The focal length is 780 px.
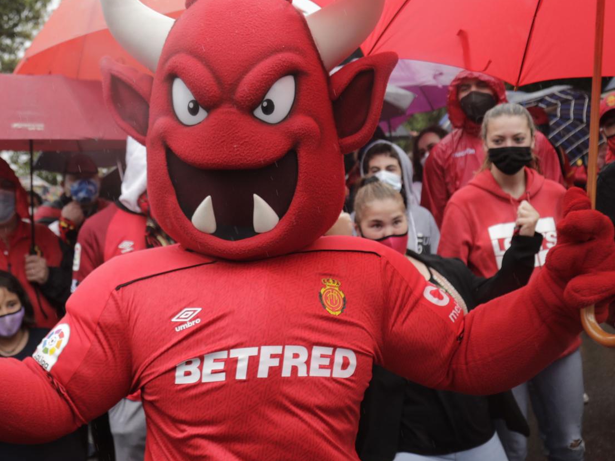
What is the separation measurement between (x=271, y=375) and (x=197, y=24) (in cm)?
90

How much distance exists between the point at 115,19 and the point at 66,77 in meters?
2.26

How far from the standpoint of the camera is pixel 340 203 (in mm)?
2089

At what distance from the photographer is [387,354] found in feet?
6.98

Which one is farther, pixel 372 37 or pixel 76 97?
pixel 76 97

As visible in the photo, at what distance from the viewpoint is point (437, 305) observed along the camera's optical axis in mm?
2155

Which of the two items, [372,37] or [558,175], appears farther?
[558,175]

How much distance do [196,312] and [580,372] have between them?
2.45m

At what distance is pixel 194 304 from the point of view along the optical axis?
1917mm

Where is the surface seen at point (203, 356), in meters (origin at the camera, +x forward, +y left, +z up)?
(1.87, 0.25, -0.30)

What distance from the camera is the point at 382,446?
3.05 metres

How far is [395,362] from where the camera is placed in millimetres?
2147

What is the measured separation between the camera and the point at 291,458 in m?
1.87

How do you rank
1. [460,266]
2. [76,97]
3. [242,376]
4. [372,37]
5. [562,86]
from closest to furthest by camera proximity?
[242,376] < [372,37] < [460,266] < [76,97] < [562,86]

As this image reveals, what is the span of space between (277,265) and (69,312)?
549 mm

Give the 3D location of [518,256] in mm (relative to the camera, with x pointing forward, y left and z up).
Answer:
(2514, -650, -79)

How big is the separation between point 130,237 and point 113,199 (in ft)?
5.47

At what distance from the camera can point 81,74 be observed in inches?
169

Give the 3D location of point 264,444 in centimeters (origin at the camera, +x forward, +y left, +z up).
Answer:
(186, 10, -50)

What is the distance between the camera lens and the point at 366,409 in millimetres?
2892

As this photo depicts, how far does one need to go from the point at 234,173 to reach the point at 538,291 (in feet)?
2.60

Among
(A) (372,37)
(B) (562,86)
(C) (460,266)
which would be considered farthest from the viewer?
(B) (562,86)

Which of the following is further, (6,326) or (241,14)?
(6,326)
